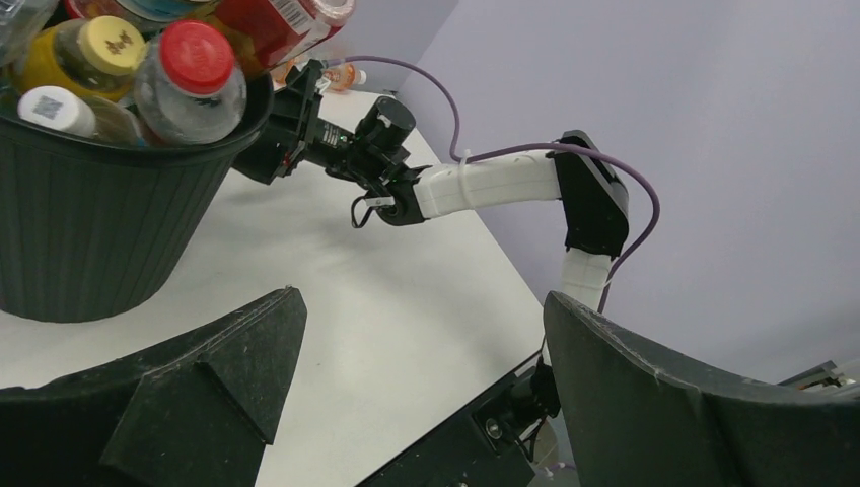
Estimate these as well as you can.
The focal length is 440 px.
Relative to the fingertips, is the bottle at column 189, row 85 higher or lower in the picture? higher
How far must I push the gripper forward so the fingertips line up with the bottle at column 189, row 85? 0.160 meters
